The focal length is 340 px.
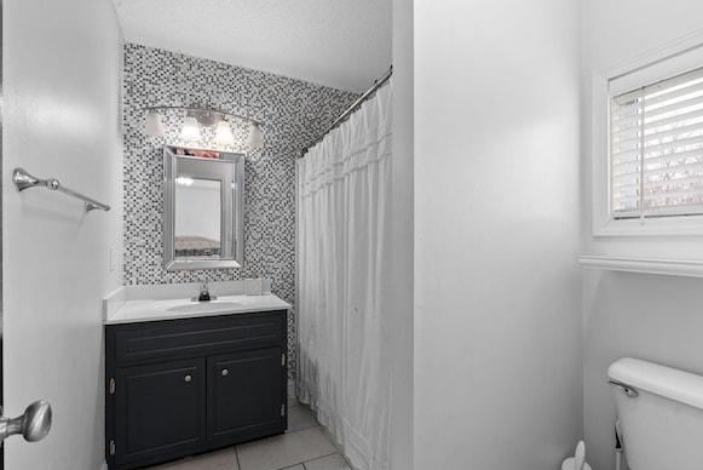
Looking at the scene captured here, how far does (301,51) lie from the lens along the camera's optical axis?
2412 mm

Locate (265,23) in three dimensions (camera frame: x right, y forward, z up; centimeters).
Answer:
(-53, 210, 129)

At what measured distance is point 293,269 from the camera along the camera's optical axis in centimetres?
282

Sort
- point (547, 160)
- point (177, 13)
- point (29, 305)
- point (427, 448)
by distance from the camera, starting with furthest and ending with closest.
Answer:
point (177, 13), point (547, 160), point (427, 448), point (29, 305)

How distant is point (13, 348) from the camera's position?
32.3 inches

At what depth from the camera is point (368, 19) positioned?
207 centimetres

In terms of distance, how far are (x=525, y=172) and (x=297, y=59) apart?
6.25 feet

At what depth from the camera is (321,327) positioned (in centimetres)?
236

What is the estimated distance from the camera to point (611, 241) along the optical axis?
1.40 m

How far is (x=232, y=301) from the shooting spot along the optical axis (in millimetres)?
2421

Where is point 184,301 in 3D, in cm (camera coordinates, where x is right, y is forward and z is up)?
(-117, 238, -46)

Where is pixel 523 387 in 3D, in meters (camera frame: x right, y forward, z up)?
(0.66, 1.31, -0.58)

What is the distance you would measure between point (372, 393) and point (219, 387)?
0.95 metres

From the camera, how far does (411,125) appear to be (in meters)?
1.09

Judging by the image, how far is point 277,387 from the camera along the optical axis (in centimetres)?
219

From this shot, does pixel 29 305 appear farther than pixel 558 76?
No

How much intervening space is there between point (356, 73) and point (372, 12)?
28.0 inches

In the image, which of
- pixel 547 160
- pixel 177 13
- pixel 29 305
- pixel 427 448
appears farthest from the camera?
pixel 177 13

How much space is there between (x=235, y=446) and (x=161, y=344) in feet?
2.64

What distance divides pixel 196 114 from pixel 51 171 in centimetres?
142

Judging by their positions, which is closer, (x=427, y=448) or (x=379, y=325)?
(x=427, y=448)

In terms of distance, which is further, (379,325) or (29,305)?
(379,325)

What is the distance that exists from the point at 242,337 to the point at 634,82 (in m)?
2.29
